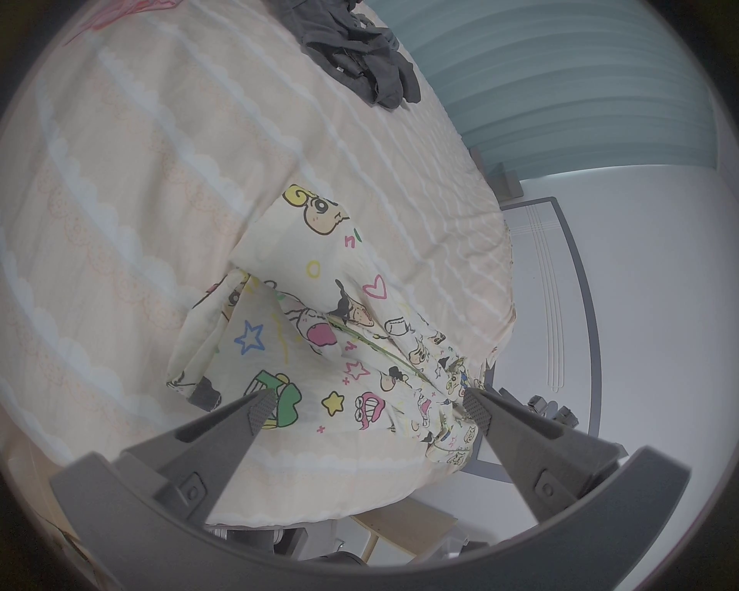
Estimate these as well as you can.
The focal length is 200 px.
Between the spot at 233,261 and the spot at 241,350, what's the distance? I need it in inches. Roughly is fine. The distance is about 2 in.
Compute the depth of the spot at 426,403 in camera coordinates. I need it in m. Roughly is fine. It's about 0.26 m away.
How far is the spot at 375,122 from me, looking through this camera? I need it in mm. About 263 mm.
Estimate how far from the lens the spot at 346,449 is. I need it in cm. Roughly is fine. About 18 cm.
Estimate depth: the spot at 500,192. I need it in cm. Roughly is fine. 111 cm.
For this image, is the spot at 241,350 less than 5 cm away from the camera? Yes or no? no
